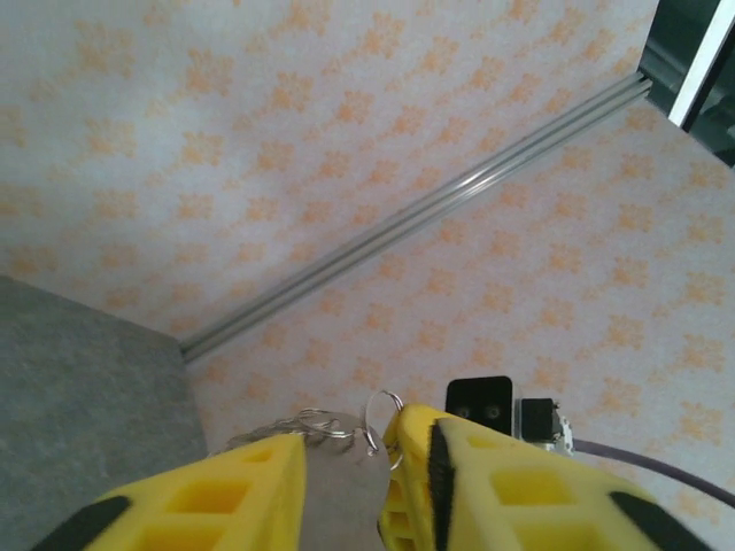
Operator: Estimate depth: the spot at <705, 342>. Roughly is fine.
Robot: roughly 62 centimetres
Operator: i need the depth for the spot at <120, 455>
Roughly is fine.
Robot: roughly 55 centimetres
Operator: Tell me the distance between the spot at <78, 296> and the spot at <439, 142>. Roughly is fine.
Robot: roughly 57 centimetres
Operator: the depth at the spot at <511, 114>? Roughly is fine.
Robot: roughly 71 centimetres
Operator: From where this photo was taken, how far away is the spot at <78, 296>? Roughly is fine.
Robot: roughly 63 centimetres
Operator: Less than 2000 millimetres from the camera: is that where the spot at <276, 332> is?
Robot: yes
